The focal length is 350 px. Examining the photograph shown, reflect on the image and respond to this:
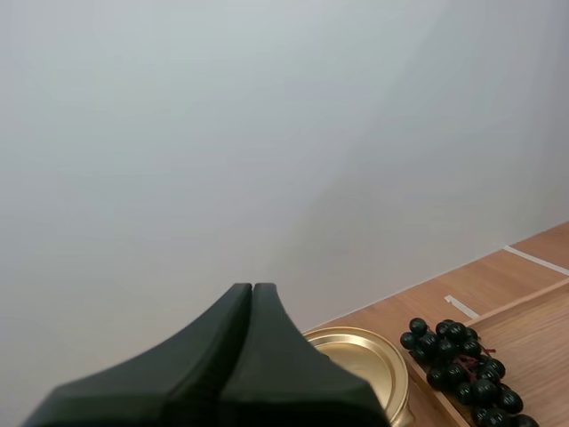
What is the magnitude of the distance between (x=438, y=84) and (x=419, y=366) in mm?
399

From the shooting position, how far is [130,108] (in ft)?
1.442

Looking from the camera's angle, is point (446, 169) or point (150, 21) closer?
point (150, 21)

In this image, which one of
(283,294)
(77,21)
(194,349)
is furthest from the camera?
(283,294)

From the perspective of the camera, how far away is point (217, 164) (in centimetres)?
48.2

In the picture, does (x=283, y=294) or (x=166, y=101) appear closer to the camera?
(x=166, y=101)

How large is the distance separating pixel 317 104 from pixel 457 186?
27.7 centimetres

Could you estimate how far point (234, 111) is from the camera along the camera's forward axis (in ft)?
1.537

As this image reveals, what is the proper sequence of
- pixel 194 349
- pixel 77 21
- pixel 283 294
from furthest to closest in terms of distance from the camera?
pixel 283 294
pixel 77 21
pixel 194 349

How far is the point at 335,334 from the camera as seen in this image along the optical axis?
43.1 centimetres

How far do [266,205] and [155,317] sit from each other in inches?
9.38

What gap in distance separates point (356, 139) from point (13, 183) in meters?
0.462

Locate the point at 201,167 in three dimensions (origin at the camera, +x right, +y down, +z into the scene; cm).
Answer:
(-12.1, -5.6, 47.9)

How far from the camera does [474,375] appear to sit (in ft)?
1.179

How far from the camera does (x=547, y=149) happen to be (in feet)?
1.957

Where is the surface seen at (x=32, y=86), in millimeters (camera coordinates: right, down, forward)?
(-307, -146, 411)

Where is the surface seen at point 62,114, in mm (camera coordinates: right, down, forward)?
(-280, -117, 425)

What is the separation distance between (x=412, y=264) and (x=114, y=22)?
55.9cm

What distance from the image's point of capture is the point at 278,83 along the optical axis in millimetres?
471

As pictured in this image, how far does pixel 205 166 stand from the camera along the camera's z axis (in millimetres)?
479

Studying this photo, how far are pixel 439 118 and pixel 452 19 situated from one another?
14.2 cm

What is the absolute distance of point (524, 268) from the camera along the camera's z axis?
554mm

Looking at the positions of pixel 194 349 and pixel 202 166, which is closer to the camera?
pixel 194 349
